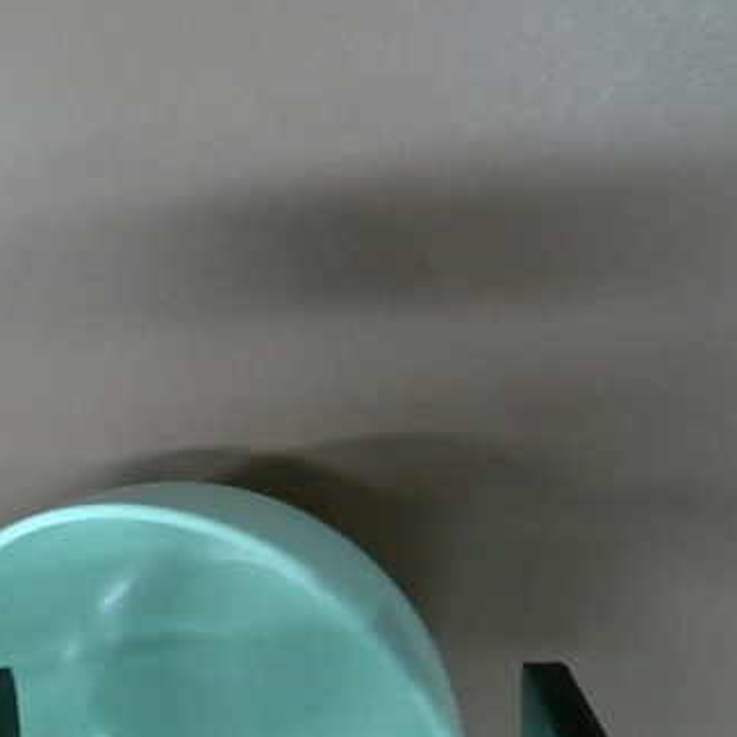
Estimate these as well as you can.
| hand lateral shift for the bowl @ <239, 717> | 12 millimetres to the left |
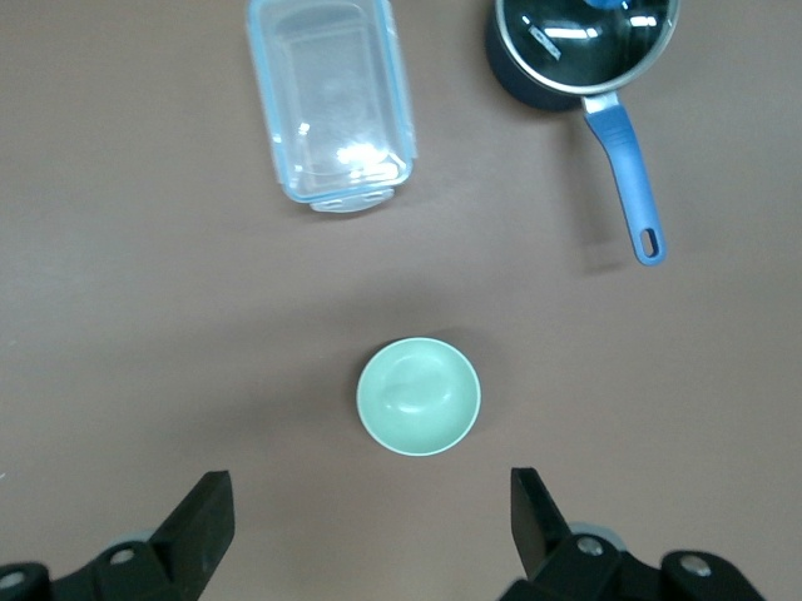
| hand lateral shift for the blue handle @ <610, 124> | 215 millimetres to the right |
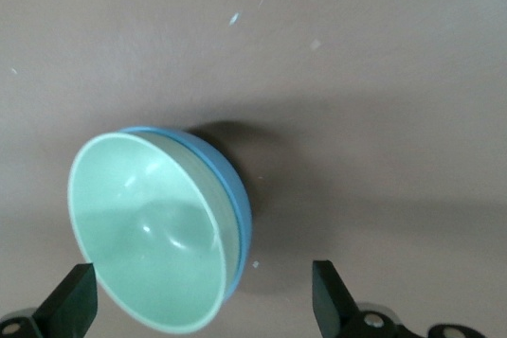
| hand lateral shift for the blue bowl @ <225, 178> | 9 millimetres to the right |
